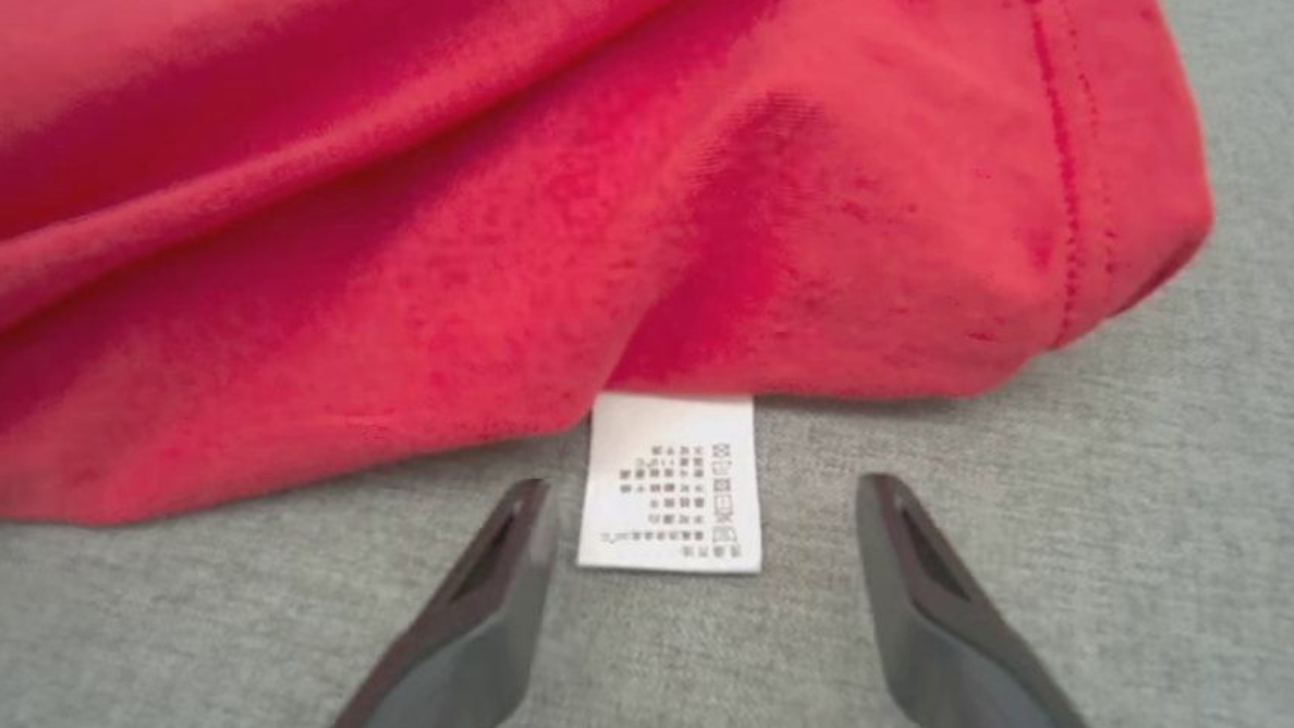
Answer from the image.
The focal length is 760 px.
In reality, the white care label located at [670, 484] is 2.6 cm wide.
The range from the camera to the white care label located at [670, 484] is 11.5 cm.
